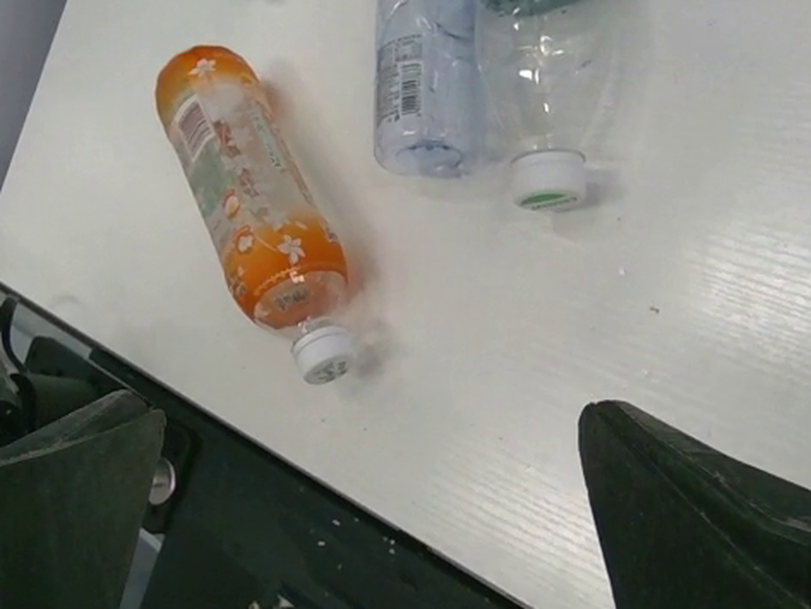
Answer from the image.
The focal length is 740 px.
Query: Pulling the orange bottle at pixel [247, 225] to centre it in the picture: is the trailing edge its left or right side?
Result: left
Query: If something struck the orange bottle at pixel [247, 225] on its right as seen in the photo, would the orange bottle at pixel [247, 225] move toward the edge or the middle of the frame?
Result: the edge
